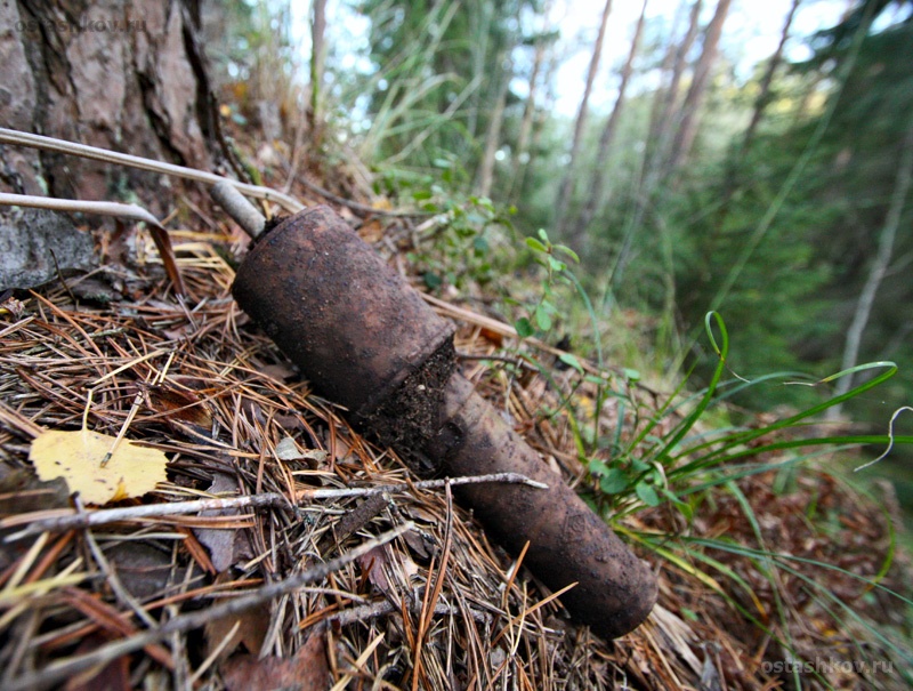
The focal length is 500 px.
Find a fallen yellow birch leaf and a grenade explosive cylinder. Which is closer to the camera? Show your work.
Fallen yellow birch leaf: pixel (89, 467), depth ≈ 13.6 cm
Grenade explosive cylinder: pixel (430, 406), depth ≈ 19.2 cm
Comparison: 13.6 < 19.2
Closer: fallen yellow birch leaf
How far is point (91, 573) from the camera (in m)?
0.120
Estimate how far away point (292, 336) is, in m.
0.186
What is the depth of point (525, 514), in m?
0.194
